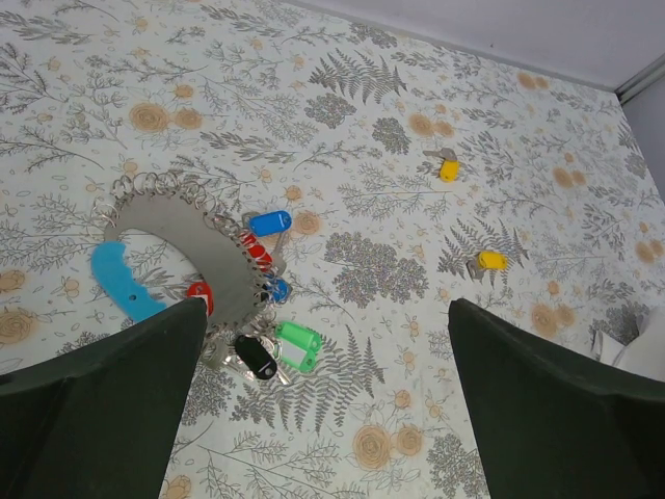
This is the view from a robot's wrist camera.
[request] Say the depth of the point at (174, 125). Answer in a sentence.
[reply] The estimated depth of the point at (174, 125) from the camera is 43.7 centimeters.
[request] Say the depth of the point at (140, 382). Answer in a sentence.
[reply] The estimated depth of the point at (140, 382) from the camera is 10.1 centimeters.
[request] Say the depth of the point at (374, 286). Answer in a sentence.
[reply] The estimated depth of the point at (374, 286) from the camera is 44.8 centimeters.
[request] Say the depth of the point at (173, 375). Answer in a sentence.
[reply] The estimated depth of the point at (173, 375) from the camera is 12.1 centimeters.
